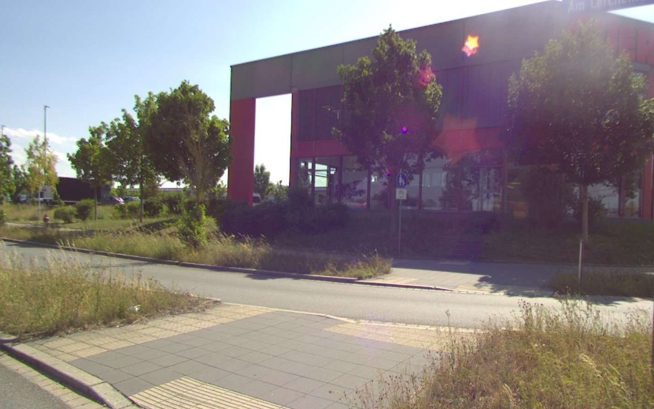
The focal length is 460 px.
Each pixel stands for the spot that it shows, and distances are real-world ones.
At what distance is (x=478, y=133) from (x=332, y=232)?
9.76m

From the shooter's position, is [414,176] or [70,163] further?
[70,163]

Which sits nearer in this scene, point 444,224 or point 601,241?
point 601,241

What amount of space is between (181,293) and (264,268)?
4654 millimetres

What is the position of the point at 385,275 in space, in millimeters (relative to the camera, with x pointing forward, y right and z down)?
(12423, 1603, 1893)

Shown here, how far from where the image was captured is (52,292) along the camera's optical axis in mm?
6559

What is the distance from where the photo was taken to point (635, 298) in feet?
29.6

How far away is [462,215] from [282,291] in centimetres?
1500

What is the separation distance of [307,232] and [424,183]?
8.39 metres

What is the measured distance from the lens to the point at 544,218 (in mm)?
20237

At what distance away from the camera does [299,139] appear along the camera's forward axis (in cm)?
3220

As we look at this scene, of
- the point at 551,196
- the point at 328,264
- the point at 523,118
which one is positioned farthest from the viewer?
the point at 551,196

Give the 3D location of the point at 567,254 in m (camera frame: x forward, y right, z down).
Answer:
(15.88, 8.65, 1.74)

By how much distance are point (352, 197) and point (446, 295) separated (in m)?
20.5

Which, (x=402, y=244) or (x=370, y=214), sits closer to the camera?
(x=402, y=244)

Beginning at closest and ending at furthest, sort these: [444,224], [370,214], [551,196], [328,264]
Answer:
[328,264] → [551,196] → [444,224] → [370,214]

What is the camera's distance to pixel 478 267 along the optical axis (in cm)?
1444

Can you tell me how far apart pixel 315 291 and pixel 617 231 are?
1561 cm

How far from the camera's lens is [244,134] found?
35.3 metres

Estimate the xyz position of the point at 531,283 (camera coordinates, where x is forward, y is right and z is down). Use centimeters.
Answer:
(1119, 517, 193)

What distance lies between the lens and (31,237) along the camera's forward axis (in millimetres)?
21281

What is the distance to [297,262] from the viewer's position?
48.3 ft

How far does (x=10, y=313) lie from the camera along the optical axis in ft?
20.3
